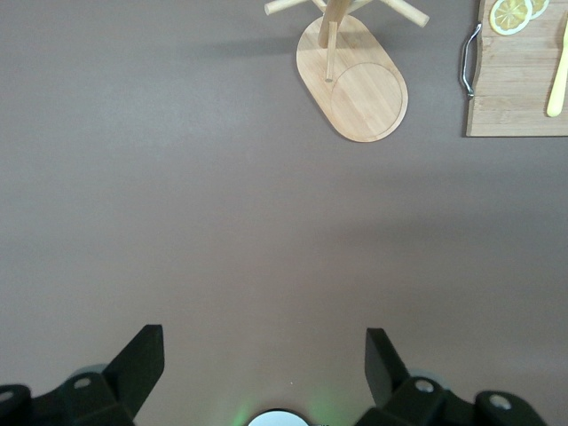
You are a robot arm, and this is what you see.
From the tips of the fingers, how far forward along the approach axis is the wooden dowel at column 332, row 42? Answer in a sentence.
The gripper's remaining advance to be level with the wooden dowel at column 332, row 42 is 0.282 meters.
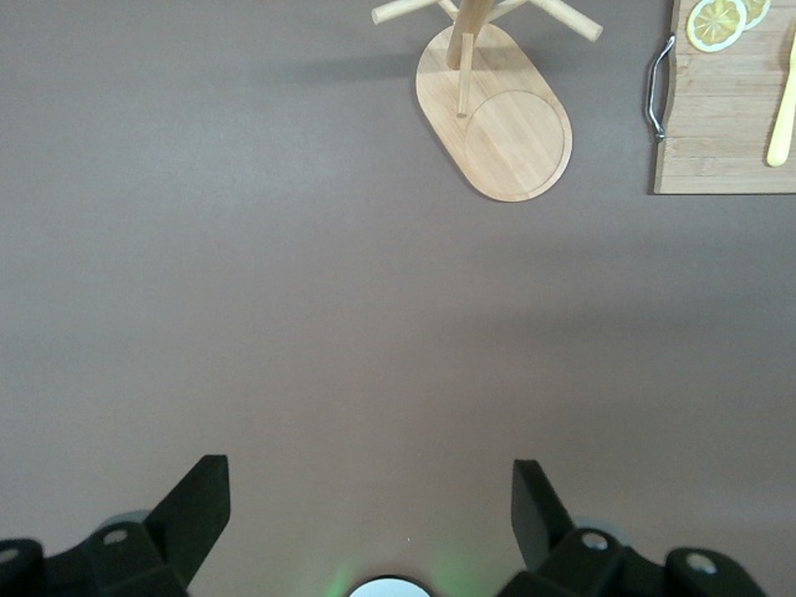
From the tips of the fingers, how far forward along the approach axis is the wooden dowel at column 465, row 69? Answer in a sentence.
The gripper's remaining advance to be level with the wooden dowel at column 465, row 69 is 0.278 meters.
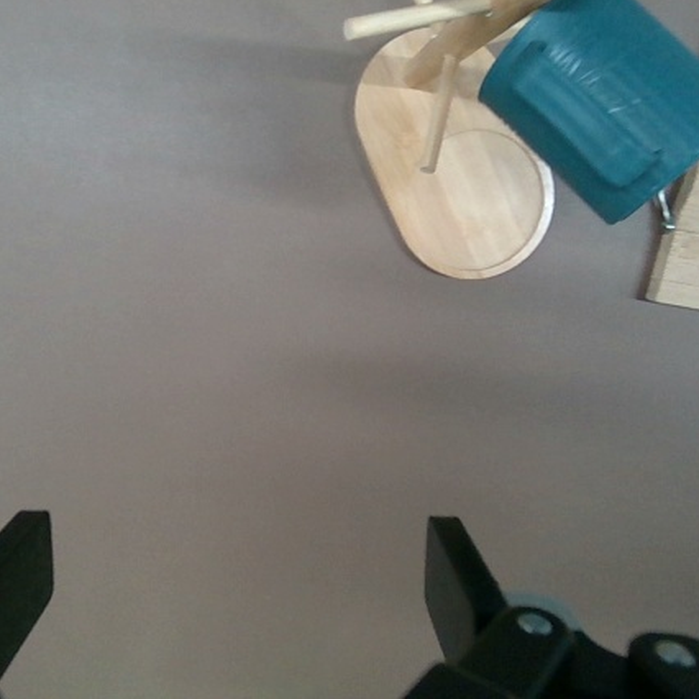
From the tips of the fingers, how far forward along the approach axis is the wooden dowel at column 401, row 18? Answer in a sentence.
The gripper's remaining advance to be level with the wooden dowel at column 401, row 18 is 0.146 meters.
